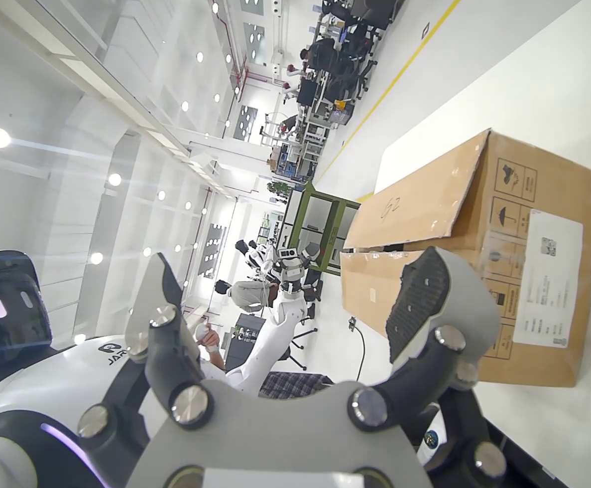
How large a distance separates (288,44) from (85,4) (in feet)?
12.411

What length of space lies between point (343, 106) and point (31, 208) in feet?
15.450

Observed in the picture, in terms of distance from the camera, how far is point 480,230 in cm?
21.8

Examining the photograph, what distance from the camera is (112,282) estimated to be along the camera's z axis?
435.2cm

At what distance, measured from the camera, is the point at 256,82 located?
18.607 ft

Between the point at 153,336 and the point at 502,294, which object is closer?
the point at 153,336

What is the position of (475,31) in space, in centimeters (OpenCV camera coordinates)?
(115.6, -135.9, 140.4)

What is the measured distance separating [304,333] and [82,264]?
3908 millimetres

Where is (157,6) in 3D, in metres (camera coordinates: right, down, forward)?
(-2.055, -3.527, 3.180)

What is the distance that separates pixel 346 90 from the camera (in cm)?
383.2

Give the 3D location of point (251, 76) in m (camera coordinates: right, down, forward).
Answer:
(-1.121, -4.137, 5.703)

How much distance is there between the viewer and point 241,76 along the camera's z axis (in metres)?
5.628

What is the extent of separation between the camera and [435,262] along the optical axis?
0.285 ft

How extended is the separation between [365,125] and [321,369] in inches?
123.63

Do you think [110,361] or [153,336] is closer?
[153,336]

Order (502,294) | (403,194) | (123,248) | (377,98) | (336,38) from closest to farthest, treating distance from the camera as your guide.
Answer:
(502,294)
(403,194)
(377,98)
(336,38)
(123,248)

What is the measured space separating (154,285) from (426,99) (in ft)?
7.686

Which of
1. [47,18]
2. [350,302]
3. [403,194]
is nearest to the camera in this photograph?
[403,194]

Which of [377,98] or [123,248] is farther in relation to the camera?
[123,248]

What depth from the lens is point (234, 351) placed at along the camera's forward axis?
4.005m

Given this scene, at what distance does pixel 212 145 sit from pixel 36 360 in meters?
5.765

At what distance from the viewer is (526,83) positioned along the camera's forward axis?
35.4 centimetres

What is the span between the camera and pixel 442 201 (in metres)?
0.257
